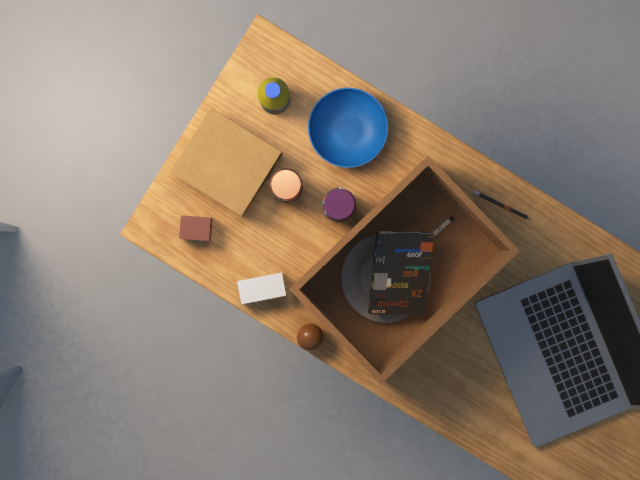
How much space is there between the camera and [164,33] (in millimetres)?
4042

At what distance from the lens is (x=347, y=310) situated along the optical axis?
3.124 meters

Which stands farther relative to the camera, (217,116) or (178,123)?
(178,123)

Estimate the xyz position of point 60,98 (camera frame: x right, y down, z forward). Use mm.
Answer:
(-698, -380, 4041)

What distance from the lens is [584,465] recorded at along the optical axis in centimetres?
312.5

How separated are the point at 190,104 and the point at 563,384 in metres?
1.424

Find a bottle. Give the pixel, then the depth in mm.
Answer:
[274, 96], 2943 mm

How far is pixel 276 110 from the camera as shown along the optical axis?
3034 millimetres

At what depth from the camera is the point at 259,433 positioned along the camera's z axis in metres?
4.035

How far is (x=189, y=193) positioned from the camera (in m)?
3.128

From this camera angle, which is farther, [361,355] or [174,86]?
[174,86]

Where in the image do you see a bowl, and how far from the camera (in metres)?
(347,127), 3.125 metres

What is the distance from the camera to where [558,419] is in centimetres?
311.3

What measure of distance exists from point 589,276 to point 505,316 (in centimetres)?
19.5

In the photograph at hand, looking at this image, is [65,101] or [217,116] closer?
[217,116]

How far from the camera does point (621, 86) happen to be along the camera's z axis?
4.042 metres

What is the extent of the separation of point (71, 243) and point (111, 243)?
0.353 ft

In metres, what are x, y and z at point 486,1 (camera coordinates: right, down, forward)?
(0.448, -0.642, 4.044)

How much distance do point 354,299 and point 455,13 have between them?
122.1 centimetres
